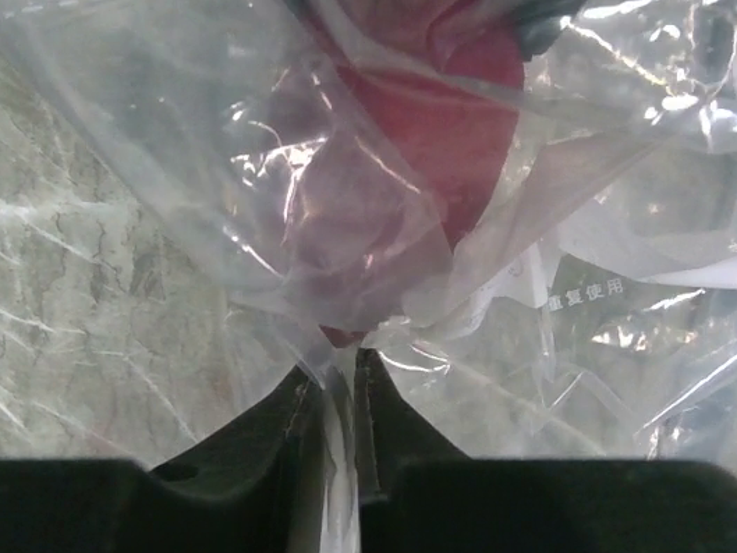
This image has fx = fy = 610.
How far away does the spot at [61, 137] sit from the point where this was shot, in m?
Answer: The spot at [61, 137] sits about 0.152 m away.
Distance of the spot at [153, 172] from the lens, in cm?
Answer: The spot at [153, 172] sits about 15.6 cm away.
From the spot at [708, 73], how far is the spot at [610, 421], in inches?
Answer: Looks like 4.0 in.
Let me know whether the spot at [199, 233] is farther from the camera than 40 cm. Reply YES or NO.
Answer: NO
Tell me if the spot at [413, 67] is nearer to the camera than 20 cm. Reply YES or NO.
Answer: YES
